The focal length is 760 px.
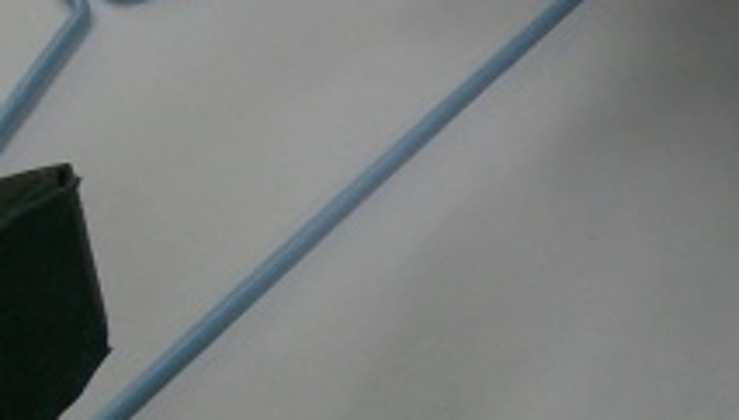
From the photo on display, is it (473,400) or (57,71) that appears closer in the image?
(473,400)

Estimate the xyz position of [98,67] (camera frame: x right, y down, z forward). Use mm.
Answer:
(-76, -40, 224)

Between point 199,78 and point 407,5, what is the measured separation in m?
0.07

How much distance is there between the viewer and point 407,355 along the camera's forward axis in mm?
179

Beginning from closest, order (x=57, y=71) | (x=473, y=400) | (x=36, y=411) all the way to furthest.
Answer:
(x=36, y=411), (x=473, y=400), (x=57, y=71)

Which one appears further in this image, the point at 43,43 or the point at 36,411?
the point at 43,43

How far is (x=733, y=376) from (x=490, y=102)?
103mm

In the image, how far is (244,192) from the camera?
203 millimetres

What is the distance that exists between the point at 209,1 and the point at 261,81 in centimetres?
3.6

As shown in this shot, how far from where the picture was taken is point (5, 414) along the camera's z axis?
73mm

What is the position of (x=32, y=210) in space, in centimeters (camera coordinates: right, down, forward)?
(-3.4, 0.0, 7.9)

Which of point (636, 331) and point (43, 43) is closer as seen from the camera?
point (636, 331)

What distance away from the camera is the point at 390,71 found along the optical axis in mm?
230

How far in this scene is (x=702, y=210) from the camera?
208 mm

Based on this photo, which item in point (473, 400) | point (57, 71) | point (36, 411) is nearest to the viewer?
point (36, 411)

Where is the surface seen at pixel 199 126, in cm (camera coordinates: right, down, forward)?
(-4.6, -2.3, 21.5)

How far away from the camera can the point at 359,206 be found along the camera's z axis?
0.20m

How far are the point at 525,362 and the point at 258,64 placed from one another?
0.12 m

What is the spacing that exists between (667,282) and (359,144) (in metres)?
0.09

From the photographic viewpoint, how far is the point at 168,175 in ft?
0.67

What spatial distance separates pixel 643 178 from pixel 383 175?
75 millimetres

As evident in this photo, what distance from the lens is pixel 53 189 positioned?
83mm

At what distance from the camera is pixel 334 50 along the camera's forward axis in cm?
23.4
